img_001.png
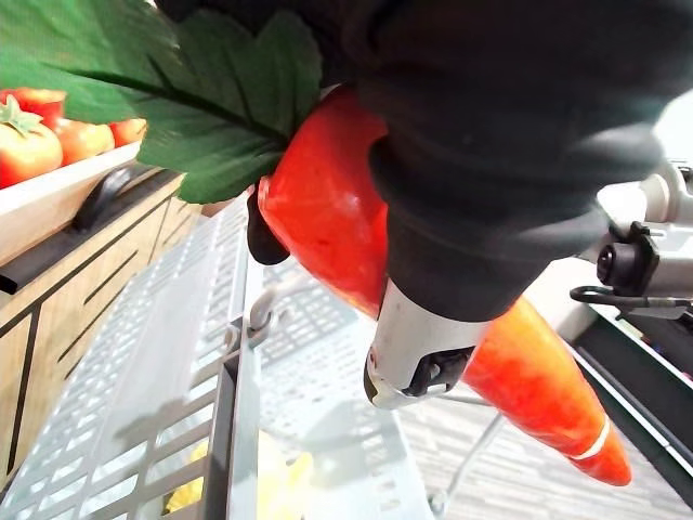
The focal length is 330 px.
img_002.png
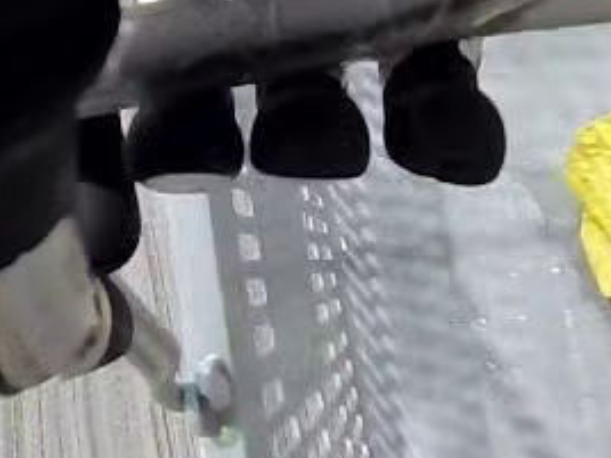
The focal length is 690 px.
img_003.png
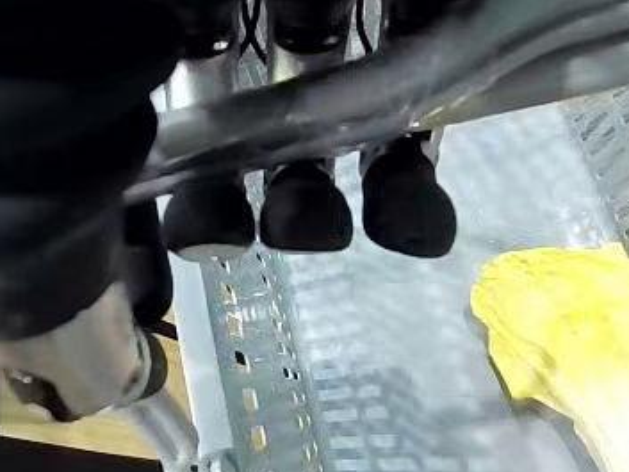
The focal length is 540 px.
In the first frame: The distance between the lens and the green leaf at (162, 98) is 7.3 cm.
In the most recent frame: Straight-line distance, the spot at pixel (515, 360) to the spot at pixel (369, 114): 24.7 cm.
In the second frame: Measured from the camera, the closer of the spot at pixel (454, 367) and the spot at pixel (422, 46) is the spot at pixel (422, 46).
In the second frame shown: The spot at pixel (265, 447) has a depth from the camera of 21.9 cm.
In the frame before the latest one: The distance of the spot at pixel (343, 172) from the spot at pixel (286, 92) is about 1.7 cm.
